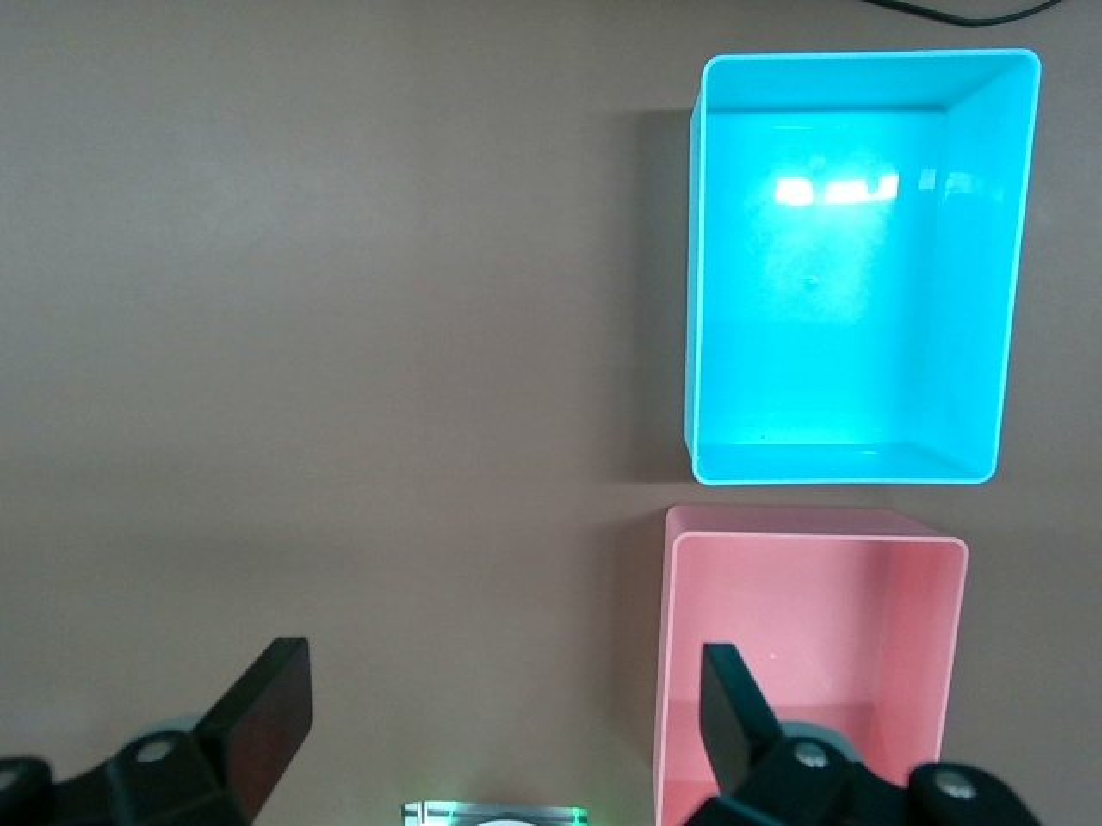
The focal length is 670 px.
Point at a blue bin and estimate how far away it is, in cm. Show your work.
Pixel: (694, 277)
Edge pixels: (857, 482), (866, 52)
Size in pixels = sqrt((866 - 857)^2 + (482 - 52)^2) = 430 px
Real size: about 32.4 cm
Depth = focal length * real size / size in pixels = 670 * 32.4 / 430 = 50.5 cm
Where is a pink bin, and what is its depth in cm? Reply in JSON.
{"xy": [808, 639], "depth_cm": 65.6}
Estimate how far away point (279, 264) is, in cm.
60.6
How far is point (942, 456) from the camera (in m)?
0.577
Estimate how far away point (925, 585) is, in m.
0.587
